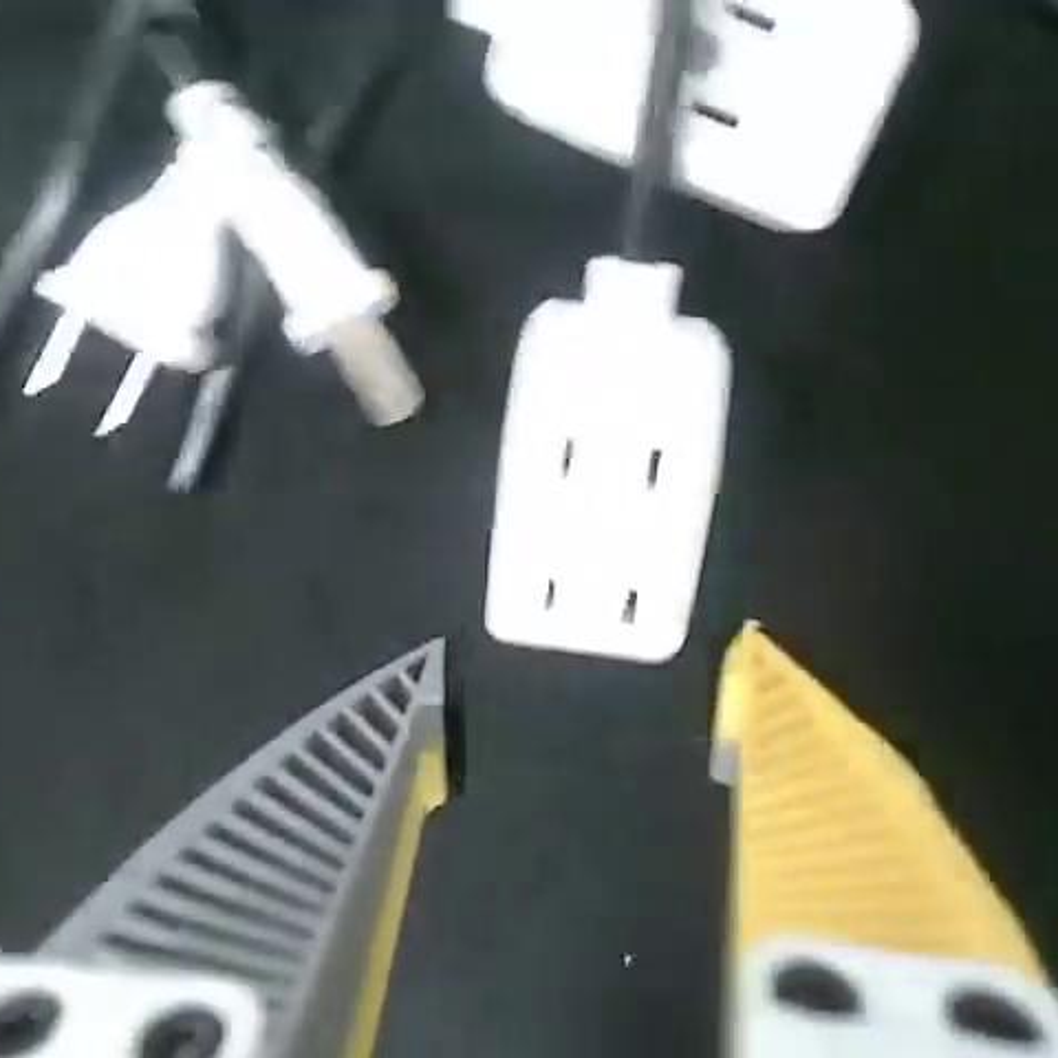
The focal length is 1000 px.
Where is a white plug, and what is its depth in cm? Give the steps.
Position in the image: (622, 384)
Endpoints: (585, 651), (637, 264)
Size in the image = √((637 - 585)² + (651 - 264)²) = 390 px
Physical size ≈ 5.4 cm
Distance from the camera = focal length × physical size / size in the image = 1000 × 5.4 / 390 = 13.8 cm
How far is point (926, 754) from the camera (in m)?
0.167
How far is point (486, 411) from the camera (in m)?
0.159
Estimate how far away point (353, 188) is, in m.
0.152
